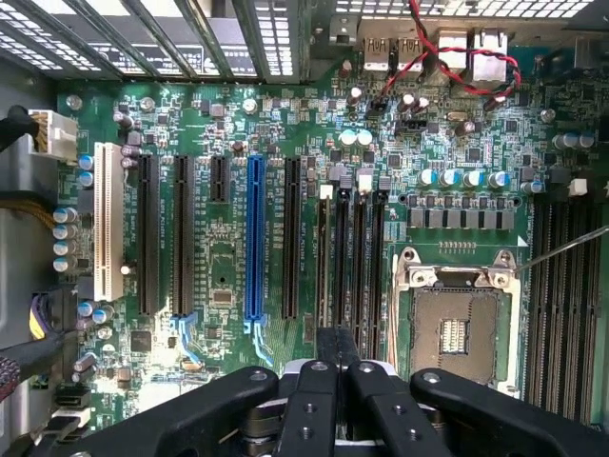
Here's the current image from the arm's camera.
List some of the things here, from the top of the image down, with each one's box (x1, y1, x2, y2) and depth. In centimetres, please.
1. silver cylindrical capacitor: [346, 87, 363, 107], 19.9 cm
2. silver cylindrical capacitor: [397, 93, 417, 113], 19.9 cm
3. silver cylindrical capacitor: [113, 111, 133, 129], 20.3 cm
4. silver cylindrical capacitor: [454, 121, 476, 137], 20.1 cm
5. silver cylindrical capacitor: [553, 132, 579, 150], 20.6 cm
6. white PCI slot: [93, 143, 124, 302], 19.6 cm
7. black expansion slot: [136, 155, 160, 315], 20.4 cm
8. blue expansion slot: [245, 155, 265, 321], 20.6 cm
9. black expansion slot: [172, 156, 194, 317], 20.6 cm
10. black expansion slot: [282, 158, 301, 319], 20.9 cm
11. silver cylindrical capacitor: [417, 169, 437, 187], 20.7 cm
12. silver cylindrical capacitor: [488, 171, 510, 189], 20.6 cm
13. silver cylindrical capacitor: [521, 181, 544, 195], 20.7 cm
14. black memory slot: [332, 189, 350, 326], 21.2 cm
15. black memory slot: [368, 191, 387, 360], 20.3 cm
16. black memory slot: [351, 192, 367, 350], 21.3 cm
17. silver cylindrical capacitor: [52, 207, 78, 224], 20.5 cm
18. silver cylindrical capacitor: [52, 224, 77, 240], 20.4 cm
19. silver cylindrical capacitor: [53, 255, 77, 273], 20.5 cm
20. silver cylindrical capacitor: [73, 352, 97, 372], 21.1 cm

